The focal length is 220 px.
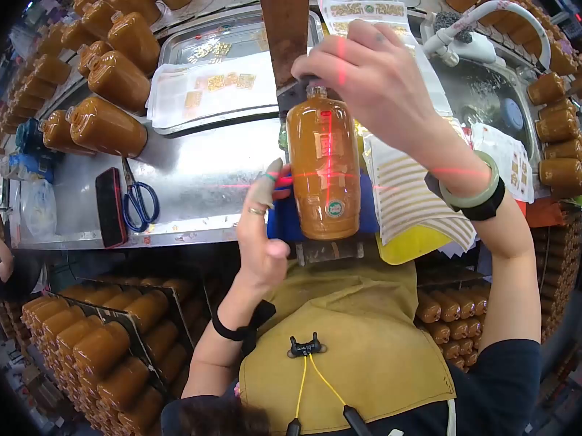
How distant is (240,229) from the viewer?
0.26m

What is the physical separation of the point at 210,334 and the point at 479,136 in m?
0.64

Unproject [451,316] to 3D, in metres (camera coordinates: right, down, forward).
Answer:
(0.581, 0.370, 0.603)

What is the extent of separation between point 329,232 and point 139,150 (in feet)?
1.29

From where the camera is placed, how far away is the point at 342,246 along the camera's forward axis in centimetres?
34.7

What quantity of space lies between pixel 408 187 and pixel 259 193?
25.3 centimetres

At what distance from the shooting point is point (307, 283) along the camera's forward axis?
401 millimetres

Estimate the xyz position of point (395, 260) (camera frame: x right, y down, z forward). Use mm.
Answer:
(180, 75, 354)

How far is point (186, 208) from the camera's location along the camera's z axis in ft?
1.21

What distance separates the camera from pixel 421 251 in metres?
0.35

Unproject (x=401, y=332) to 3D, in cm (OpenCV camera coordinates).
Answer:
(12.8, 13.7, 21.7)

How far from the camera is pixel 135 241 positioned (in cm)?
37.4

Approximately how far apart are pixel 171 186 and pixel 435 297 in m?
0.94

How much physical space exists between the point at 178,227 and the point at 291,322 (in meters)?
0.25

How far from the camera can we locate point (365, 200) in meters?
0.33

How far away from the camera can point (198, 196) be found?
14.47 inches

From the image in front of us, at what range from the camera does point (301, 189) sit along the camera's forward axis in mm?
258
